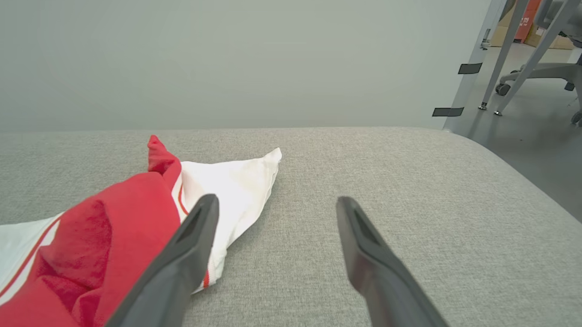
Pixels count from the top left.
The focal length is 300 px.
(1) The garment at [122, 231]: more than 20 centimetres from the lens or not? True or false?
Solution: false
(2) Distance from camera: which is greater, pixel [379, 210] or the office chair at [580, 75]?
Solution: the office chair at [580, 75]
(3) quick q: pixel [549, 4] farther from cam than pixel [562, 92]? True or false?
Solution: false
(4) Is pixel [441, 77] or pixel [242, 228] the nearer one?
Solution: pixel [242, 228]
